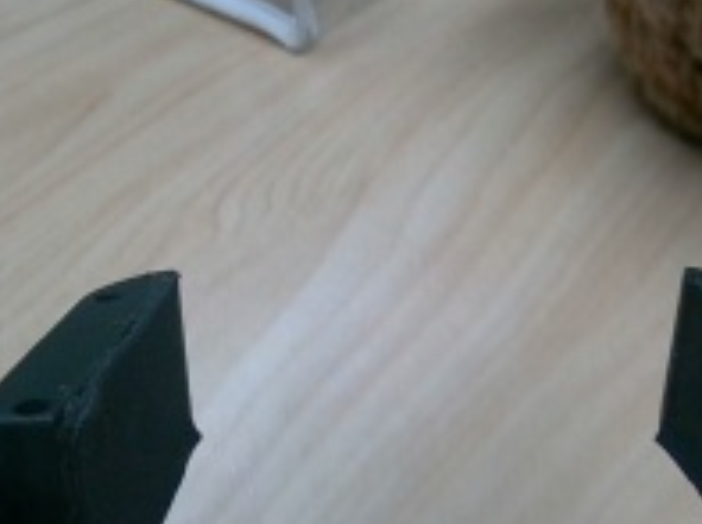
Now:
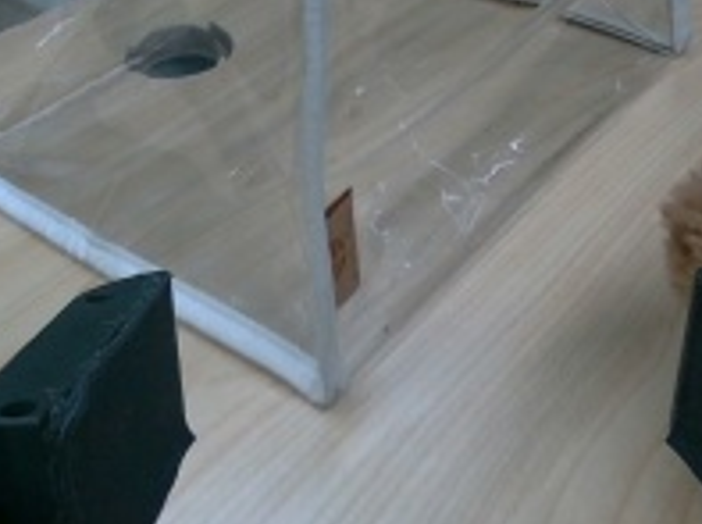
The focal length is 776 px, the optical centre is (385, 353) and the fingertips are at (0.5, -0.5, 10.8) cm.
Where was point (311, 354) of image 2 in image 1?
[291, 14]
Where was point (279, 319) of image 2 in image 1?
out of view
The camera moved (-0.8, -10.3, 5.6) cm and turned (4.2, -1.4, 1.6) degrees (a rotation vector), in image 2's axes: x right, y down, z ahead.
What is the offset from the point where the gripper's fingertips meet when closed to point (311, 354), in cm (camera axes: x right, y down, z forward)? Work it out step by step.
In image 1: (291, 14)
Lens distortion: small
With the camera's turn undone = (291, 14) rotated by (-4.2, 1.4, -1.6) degrees = (304, 83)
Disparity in y = 83 - 354 = -271 px
Pixels from centre = 83 - 353 = -270 px
Depth = (focal length × move down - pixels from centre × move ahead) / disparity = (776 × (-10.3) - (-270) × 5.6) / (-271) = (-7992.8 - (-1512)) / (-271) = -6480.8 / (-271) = 23.9 cm
Right of the camera = (x - centre x) × depth / focal length = (311 - 385) × 23.9 / 776 = -2.3 cm
Down from the camera = (y - centre y) × depth / focal length = (354 - 353) × 23.9 / 776 = 0.0 cm
From the fingertips = (right, down, depth) - fingertips = (-2.3, 0.0, 23.9) - (0.5, -0.5, 10.8) = (-2.8, 0.5, 13.1) cm
Between the fingers? no
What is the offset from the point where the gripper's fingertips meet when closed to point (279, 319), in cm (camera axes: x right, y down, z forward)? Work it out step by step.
In image 1: out of view, so can't triangulate
Estimated depth ≈ 25.1 cm
Right of the camera = (x - centre x) × depth / focal length = (279 - 385) × 25.1 / 776 = -3.4 cm
Down from the camera = (y - centre y) × depth / focal length = (319 - 353) × 25.1 / 776 = -1.1 cm
From the fingertips = (right, down, depth) - fingertips = (-3.4, -1.1, 25.1) - (0.5, -0.5, 10.8) = (-3.9, -0.6, 14.3) cm
Between the fingers? no
